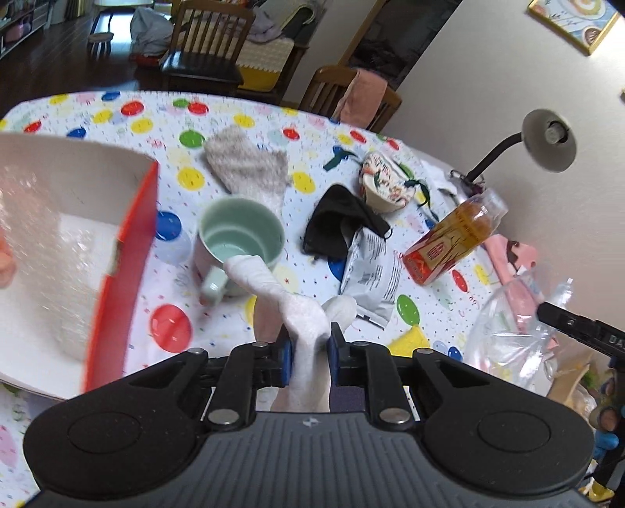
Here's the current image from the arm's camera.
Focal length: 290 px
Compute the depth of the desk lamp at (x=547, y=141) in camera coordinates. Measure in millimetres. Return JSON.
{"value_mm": 440}

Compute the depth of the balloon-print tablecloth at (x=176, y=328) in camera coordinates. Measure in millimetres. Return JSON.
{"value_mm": 263}

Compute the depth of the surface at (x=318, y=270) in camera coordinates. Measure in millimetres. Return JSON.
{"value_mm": 383}

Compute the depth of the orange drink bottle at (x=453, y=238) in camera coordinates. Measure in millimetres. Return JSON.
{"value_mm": 385}

